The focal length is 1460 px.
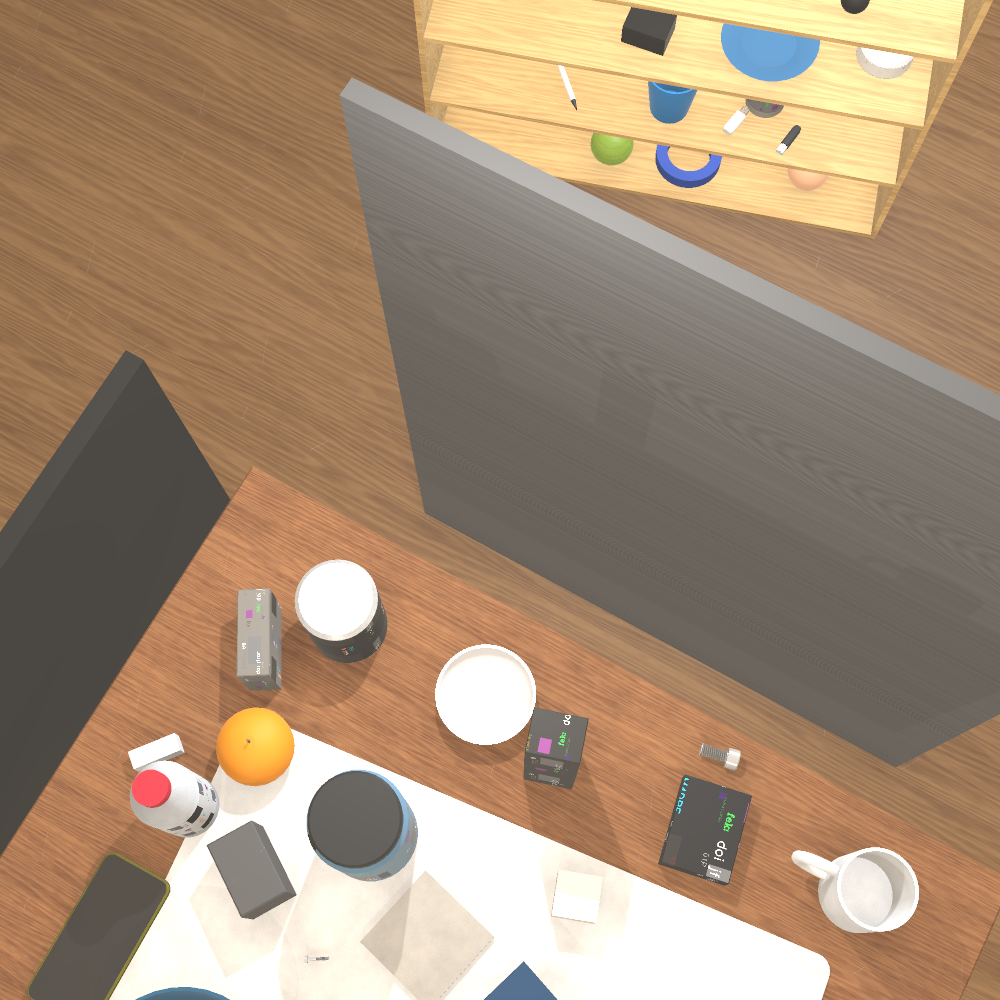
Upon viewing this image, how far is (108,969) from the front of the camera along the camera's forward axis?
4.253 ft

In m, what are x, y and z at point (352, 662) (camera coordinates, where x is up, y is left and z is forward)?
(-0.154, 0.140, 1.382)

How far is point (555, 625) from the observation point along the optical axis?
7.579 feet

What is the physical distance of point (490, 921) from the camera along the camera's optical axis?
1313 millimetres

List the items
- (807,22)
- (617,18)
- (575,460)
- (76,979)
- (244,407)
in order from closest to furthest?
(76,979), (575,460), (807,22), (617,18), (244,407)

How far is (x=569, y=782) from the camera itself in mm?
1303

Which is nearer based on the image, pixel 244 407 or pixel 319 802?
pixel 319 802

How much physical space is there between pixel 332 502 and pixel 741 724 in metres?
0.741

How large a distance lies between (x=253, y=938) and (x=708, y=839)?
41.8 centimetres

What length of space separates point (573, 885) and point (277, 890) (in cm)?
25.8

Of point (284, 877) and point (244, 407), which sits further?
point (244, 407)

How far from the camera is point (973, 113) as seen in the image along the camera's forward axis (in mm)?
2580

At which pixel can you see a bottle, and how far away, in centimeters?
(174, 799), 122.4 centimeters

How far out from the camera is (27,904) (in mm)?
1324

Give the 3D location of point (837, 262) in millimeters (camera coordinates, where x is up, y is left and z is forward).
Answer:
(406, -577, 2496)

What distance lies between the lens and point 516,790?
4.430 ft

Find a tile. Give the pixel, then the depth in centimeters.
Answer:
[427,939], 130.2 centimeters

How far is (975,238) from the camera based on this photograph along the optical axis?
2.507 m

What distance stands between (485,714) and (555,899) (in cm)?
18.4
